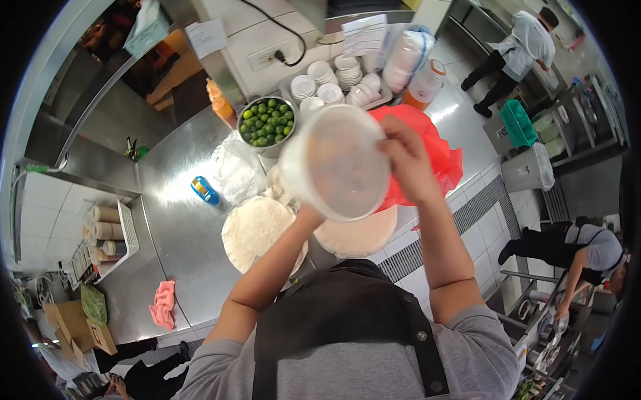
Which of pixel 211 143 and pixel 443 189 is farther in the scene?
pixel 211 143

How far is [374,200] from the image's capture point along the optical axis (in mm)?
255

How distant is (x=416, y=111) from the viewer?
1.633ft

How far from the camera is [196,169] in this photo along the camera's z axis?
653 mm

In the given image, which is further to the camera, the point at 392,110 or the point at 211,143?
the point at 211,143

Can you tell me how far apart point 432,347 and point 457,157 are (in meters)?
0.434

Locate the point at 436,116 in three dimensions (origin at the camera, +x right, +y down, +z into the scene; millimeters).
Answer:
(1517, -1089, 2259)

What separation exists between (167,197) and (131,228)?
0.779ft

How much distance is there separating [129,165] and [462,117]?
2976mm

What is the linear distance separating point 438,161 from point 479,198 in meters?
1.680

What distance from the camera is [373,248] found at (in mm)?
581

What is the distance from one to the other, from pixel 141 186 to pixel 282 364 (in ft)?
2.937

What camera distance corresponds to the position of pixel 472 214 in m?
1.547

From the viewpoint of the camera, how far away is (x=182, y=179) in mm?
652

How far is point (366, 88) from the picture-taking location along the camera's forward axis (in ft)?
1.925

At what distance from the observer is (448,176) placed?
0.467 meters

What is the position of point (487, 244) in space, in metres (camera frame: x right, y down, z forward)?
(1.580, 0.424, 1.468)

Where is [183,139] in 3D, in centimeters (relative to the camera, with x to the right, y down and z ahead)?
(-54.5, -24.2, 67.4)

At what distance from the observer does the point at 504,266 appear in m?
1.417

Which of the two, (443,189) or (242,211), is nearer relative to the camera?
(443,189)

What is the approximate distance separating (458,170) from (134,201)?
46.47 inches
